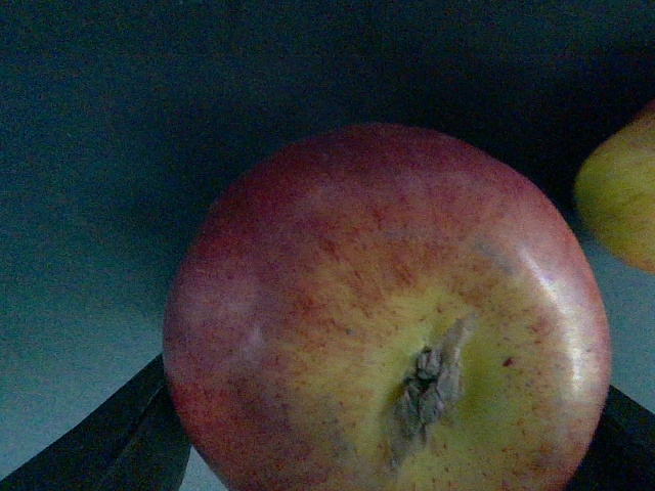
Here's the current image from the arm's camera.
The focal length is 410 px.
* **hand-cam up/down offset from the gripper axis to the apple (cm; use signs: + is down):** -3
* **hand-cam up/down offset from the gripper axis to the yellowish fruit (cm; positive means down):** -3
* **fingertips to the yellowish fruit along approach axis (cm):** 2
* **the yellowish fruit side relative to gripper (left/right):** right
